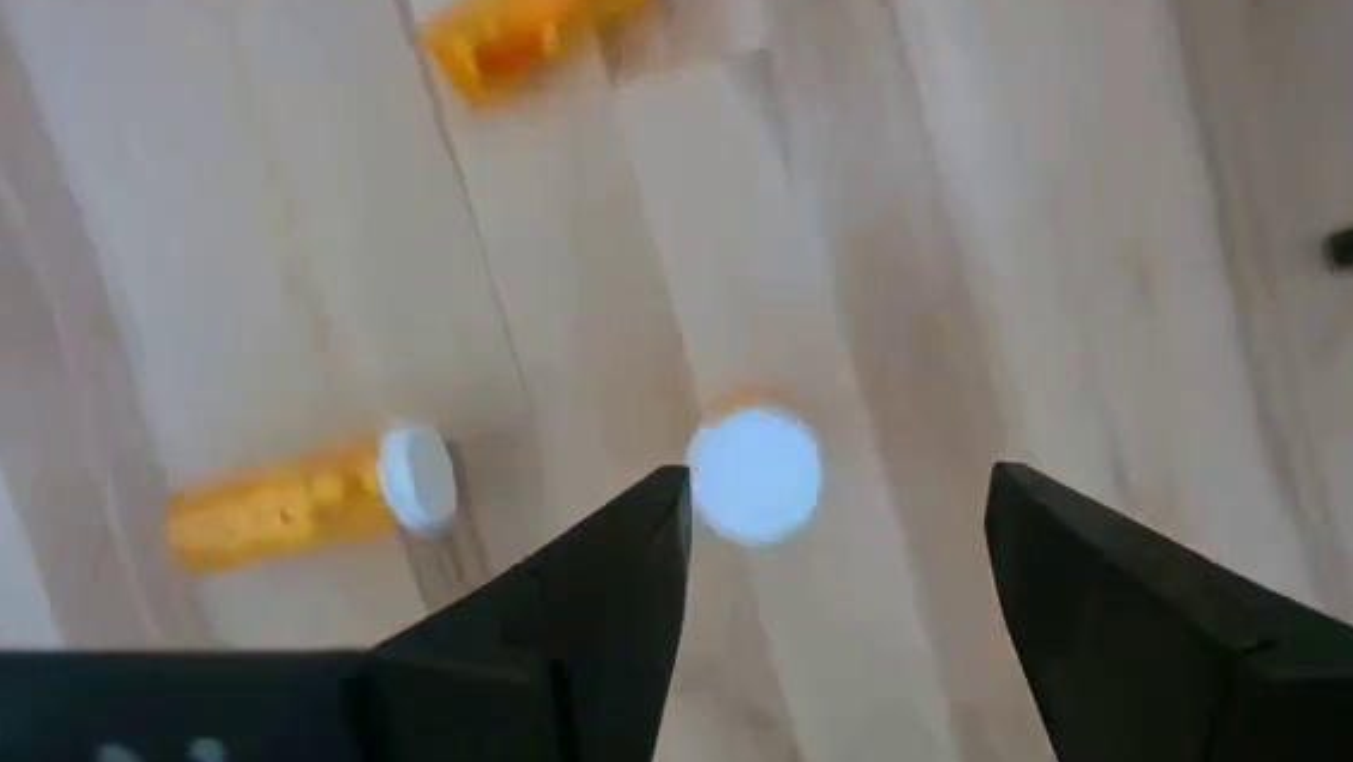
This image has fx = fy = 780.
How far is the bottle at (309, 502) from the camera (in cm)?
19.7
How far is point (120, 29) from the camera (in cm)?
19.1
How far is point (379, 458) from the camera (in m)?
0.182
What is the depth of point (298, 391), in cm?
20.0
